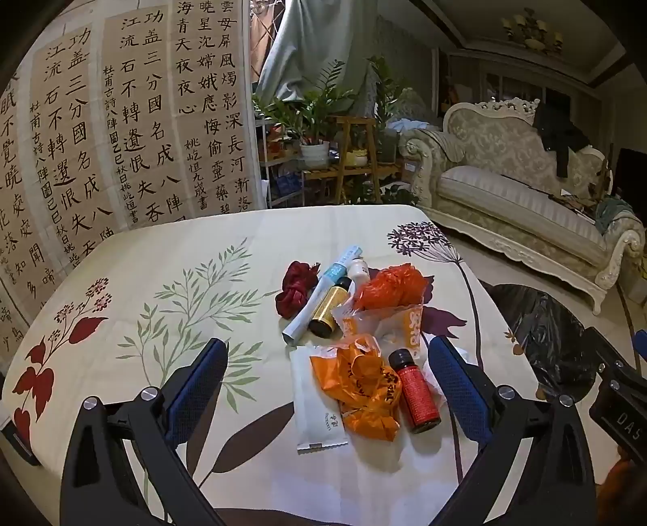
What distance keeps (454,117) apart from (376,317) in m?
2.322

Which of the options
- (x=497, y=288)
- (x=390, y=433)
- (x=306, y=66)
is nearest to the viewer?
(x=390, y=433)

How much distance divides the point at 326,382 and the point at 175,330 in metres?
0.180

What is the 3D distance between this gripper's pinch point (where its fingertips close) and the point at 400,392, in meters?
0.072

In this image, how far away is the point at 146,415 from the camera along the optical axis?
0.160 ft

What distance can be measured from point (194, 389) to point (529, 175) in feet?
7.280

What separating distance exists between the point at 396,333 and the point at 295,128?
124.8 centimetres

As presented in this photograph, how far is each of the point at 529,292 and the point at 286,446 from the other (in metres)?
0.505

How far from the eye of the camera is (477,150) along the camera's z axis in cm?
158.7

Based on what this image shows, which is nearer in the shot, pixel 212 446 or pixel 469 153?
pixel 212 446

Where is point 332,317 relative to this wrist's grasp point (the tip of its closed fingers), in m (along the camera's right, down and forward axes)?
(0.005, 0.007, 0.096)

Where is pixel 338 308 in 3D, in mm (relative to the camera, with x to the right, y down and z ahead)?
(10, 31, 213)

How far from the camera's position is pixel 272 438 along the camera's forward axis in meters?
0.152

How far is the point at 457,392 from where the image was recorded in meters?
0.075

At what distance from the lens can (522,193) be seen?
1.109 m

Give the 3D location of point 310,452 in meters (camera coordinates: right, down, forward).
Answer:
(-0.012, 0.129, 0.144)

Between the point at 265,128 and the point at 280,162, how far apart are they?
233 mm

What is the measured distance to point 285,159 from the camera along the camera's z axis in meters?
1.330

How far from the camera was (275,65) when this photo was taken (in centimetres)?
96.0

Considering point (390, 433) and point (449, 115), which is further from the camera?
point (449, 115)

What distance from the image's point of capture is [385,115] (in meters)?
1.144

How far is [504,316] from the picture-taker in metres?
0.395

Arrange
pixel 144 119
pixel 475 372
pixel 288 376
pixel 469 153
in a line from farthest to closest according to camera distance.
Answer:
pixel 469 153 → pixel 144 119 → pixel 288 376 → pixel 475 372

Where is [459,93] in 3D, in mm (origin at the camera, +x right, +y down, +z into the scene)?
(2675, -3587, 3471)

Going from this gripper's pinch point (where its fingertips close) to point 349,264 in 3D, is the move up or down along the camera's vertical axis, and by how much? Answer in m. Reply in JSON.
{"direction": "up", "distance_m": 0.043}

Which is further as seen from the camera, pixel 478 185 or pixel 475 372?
pixel 478 185

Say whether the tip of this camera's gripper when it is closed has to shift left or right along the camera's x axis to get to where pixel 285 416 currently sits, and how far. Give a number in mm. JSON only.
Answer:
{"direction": "left", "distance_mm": 32}
